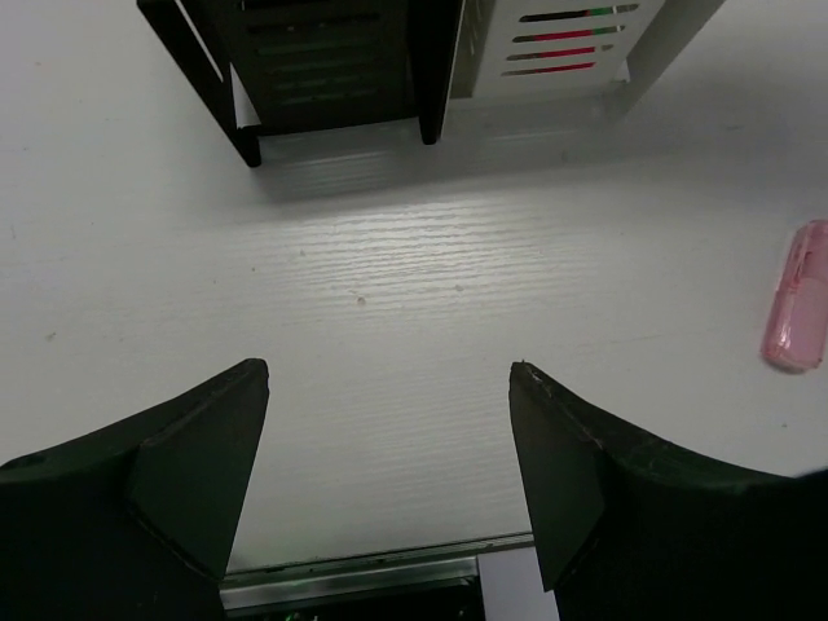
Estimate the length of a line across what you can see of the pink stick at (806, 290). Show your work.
True span ~ 8.7 cm
Opposite edges: (787, 369), (824, 220)
Span in pixels = sqrt((824 - 787)**2 + (369 - 220)**2) = 154 px
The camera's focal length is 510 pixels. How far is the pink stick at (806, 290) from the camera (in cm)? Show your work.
Distance from the camera = focal length * true span / span in pixels = 510 * 8.7 / 154 = 28.8 cm
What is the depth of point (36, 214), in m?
0.285
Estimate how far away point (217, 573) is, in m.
0.114
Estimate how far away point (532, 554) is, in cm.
26.3
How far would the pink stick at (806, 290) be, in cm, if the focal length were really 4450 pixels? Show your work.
Distance from the camera = focal length * true span / span in pixels = 4450 * 8.7 / 154 = 251.4 cm
